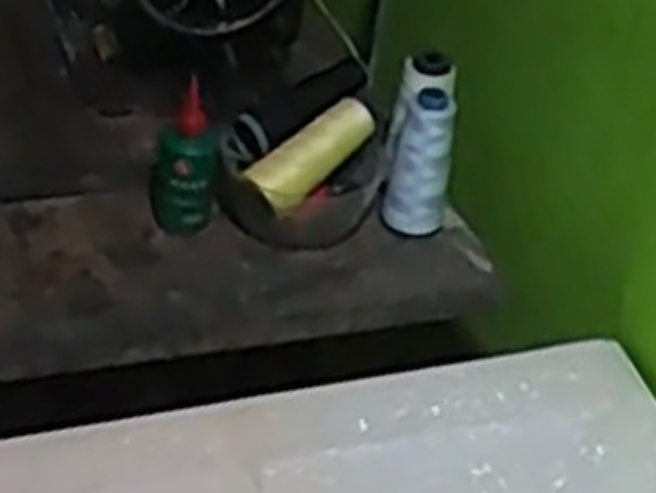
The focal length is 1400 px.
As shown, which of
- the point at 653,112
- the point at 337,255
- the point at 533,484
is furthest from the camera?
the point at 337,255

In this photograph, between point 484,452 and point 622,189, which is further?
point 622,189

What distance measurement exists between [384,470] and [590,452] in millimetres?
136

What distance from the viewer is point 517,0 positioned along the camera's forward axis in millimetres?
1115

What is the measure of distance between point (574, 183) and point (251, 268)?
25.2 cm

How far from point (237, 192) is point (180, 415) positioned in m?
0.23

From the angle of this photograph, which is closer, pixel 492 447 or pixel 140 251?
pixel 492 447

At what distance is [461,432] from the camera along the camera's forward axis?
897 millimetres

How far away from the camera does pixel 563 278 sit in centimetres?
104.7

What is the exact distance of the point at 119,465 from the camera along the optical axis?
83.9cm

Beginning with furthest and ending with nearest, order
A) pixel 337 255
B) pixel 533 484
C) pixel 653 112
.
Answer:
1. pixel 337 255
2. pixel 653 112
3. pixel 533 484

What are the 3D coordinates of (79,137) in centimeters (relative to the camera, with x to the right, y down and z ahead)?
(-19.5, -8.6, 109.2)

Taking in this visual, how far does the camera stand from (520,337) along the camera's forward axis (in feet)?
3.38

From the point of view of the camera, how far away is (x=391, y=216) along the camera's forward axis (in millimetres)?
1077

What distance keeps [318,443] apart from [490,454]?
109 mm

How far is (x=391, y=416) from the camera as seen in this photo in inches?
35.58

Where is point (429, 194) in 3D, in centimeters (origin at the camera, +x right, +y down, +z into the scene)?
(7.7, -4.0, 106.9)

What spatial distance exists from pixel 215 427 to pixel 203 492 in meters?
0.05

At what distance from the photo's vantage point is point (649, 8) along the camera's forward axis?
3.194 feet

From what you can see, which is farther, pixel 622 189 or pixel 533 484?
pixel 622 189

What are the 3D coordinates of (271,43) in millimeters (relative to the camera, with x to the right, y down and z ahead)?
(-48, -174, 1193)

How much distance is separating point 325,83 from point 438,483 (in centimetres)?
34.7

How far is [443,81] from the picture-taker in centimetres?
105.8
